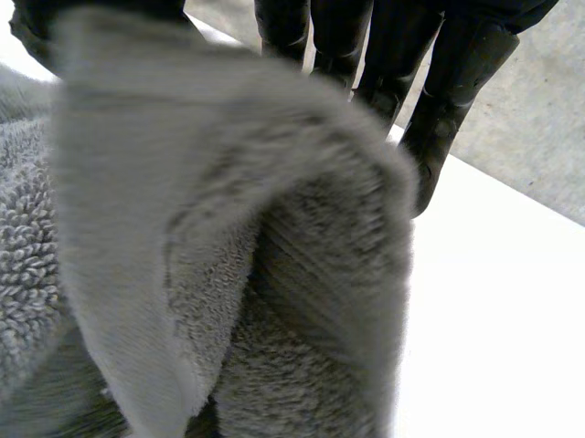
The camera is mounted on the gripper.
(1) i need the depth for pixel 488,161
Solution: 52.1 centimetres.
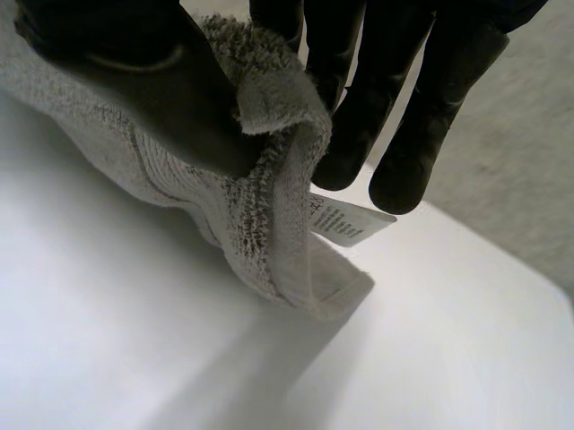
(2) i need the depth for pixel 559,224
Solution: 59.6 centimetres.
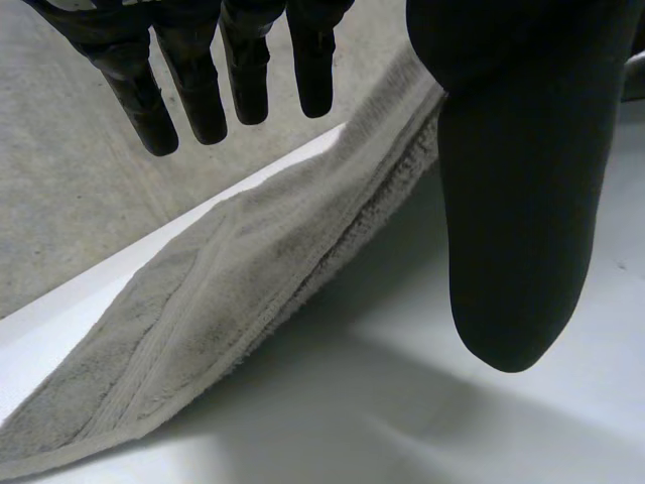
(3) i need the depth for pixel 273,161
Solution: 67.7 centimetres.
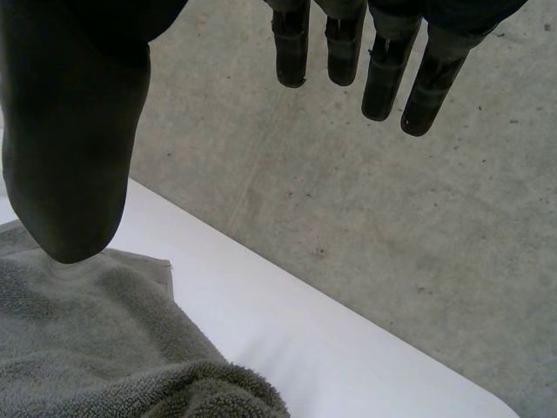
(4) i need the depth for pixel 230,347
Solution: 47.8 centimetres.
